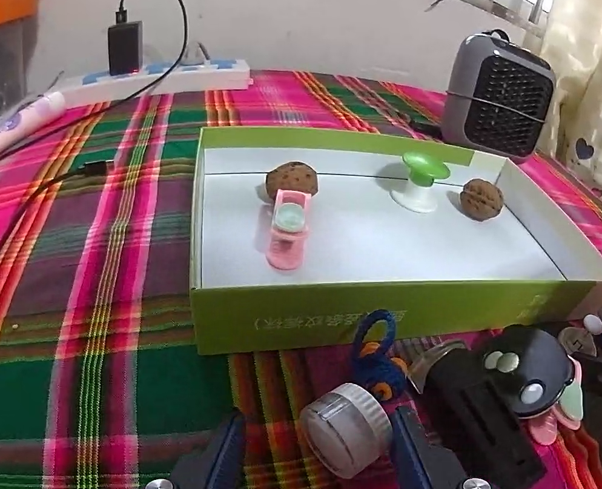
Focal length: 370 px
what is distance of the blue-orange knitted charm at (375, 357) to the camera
5.0 inches

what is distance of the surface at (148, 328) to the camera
5.7 inches

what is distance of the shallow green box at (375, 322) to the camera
5.2 inches

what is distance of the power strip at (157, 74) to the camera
15.2 inches

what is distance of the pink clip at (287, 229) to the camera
6.6 inches

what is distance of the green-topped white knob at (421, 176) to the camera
9.0 inches

